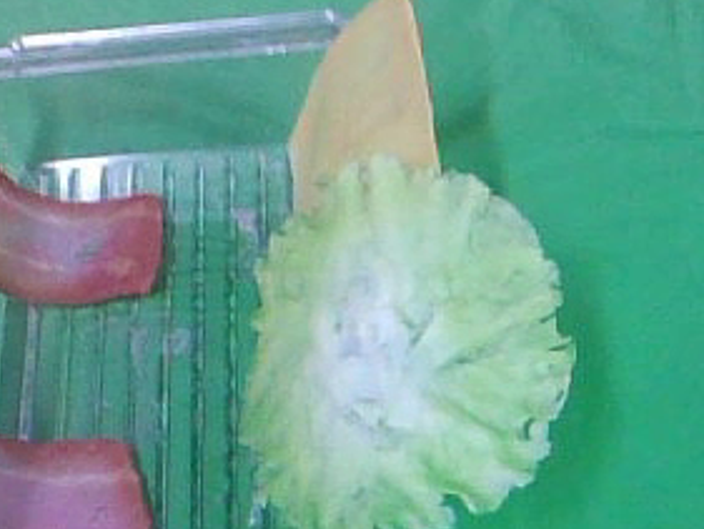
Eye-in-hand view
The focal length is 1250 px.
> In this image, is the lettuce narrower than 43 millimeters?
no
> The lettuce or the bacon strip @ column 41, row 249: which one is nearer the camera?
Comparing the lettuce and the bacon strip @ column 41, row 249, the smaller distance from the camera belongs to the lettuce.
